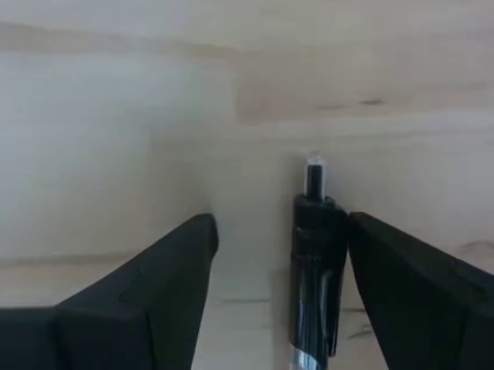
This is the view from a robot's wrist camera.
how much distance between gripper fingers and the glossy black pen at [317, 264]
1.6 cm, roughly.
